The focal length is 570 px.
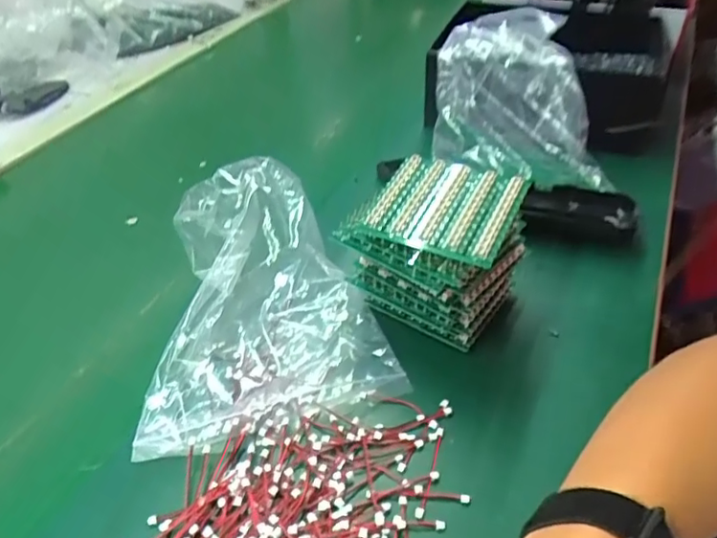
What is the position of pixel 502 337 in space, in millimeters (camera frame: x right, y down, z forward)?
(103, 49, 409)

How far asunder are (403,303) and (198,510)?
0.605 ft

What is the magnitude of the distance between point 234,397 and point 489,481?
0.17m

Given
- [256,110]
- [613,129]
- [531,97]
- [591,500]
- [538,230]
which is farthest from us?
[256,110]

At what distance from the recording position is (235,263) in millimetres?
437

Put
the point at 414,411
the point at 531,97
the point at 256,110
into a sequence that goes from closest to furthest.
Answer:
1. the point at 414,411
2. the point at 531,97
3. the point at 256,110

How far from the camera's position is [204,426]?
1.169 feet

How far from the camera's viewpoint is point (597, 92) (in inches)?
23.53

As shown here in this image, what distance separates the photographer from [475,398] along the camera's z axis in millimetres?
369

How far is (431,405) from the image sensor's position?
14.59 inches

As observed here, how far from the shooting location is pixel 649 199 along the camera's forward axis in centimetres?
82.7

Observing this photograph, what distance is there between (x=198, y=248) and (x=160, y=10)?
744 millimetres

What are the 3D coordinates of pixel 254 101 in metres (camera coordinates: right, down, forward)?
(-0.246, -0.394, 1.345)

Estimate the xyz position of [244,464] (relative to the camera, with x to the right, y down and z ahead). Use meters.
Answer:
(-0.066, 0.114, 0.331)

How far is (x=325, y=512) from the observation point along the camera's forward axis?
0.32 meters

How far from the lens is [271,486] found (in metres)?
0.33

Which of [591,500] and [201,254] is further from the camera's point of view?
[201,254]

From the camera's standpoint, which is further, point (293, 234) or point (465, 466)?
point (293, 234)

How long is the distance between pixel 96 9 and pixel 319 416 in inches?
34.43

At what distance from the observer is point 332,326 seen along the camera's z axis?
0.43 metres

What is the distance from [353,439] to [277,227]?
17.2 centimetres

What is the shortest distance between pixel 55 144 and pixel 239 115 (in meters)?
0.69

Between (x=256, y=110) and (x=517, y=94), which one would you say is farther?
(x=256, y=110)
